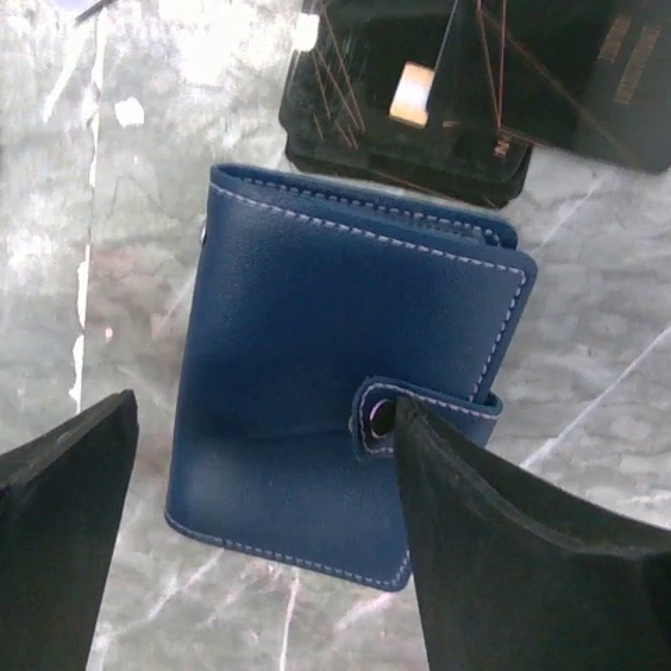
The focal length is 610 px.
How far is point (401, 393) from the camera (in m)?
0.141
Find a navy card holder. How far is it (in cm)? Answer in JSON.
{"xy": [362, 285], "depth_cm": 13.3}
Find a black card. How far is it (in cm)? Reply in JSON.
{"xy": [605, 70], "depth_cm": 12.5}
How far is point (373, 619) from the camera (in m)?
0.202
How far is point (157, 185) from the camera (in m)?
0.154
